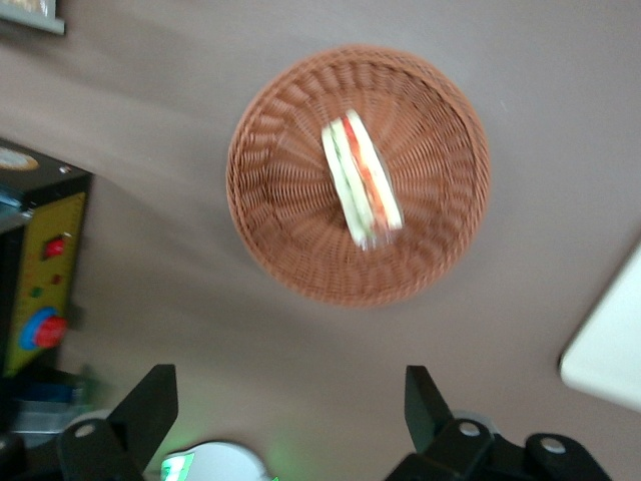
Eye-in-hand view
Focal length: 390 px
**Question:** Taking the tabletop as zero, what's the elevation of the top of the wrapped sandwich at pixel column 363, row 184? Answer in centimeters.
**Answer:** Approximately 12.4 centimetres.

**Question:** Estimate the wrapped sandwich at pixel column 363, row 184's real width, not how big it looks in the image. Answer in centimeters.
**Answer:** Approximately 5.6 centimetres.

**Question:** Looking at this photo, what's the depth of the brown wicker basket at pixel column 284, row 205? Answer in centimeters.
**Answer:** Approximately 48.9 centimetres.

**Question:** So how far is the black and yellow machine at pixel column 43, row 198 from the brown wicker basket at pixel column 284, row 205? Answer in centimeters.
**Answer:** Approximately 26.0 centimetres.

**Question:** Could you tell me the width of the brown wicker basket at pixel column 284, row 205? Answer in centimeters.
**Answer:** Approximately 28.9 centimetres.

